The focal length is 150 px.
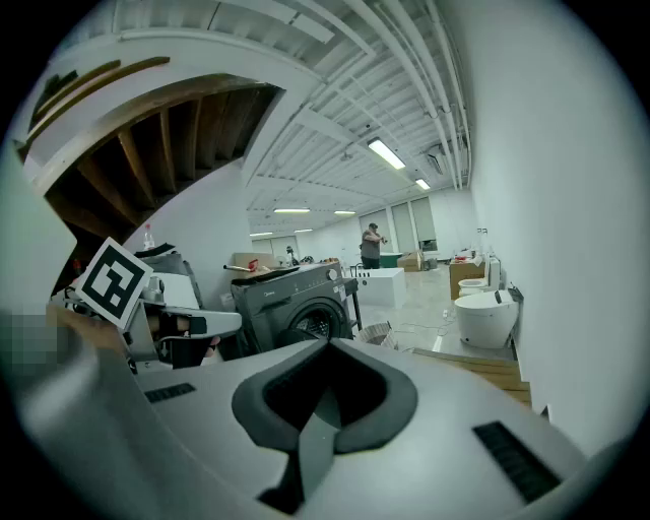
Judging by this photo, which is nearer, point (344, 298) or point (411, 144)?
point (344, 298)

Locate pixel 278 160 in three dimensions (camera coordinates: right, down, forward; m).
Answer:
(-0.980, -2.013, 2.739)

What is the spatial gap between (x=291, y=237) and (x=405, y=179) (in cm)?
442.7

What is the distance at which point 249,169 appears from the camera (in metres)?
2.418

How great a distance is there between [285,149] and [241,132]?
90.4cm

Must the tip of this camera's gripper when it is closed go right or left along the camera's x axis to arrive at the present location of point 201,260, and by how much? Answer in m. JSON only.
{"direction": "left", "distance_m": 1.740}

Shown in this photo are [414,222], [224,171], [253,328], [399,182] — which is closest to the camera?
[253,328]

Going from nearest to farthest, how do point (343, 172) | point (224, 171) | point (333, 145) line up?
point (224, 171) < point (333, 145) < point (343, 172)

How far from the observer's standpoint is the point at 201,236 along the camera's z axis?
1795 millimetres

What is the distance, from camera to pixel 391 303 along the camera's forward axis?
2.992 m

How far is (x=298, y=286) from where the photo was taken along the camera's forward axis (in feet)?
2.728

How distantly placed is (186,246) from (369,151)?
3.445m

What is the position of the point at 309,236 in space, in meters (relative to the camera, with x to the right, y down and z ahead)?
(-0.701, -0.935, 6.032)

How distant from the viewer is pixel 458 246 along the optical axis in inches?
195.77

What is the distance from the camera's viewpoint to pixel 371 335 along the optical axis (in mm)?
1665

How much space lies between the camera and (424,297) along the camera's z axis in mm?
3113

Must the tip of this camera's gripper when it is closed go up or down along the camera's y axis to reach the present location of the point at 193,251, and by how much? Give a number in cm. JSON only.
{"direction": "up", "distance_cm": 16.5}

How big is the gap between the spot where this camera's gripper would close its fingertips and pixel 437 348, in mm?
2191

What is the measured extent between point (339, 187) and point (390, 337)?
4.568 metres

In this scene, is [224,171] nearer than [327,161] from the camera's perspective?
Yes

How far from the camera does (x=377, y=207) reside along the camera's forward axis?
6295mm

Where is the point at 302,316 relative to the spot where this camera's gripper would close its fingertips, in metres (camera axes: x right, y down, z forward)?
(-0.132, 0.268, 0.723)

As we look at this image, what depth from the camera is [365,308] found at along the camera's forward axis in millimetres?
3251

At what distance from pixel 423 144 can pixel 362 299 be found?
3.837m

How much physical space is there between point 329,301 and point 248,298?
1.667 feet

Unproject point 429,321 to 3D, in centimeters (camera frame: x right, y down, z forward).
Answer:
(165.7, 100.5, 212.1)

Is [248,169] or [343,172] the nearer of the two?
[248,169]
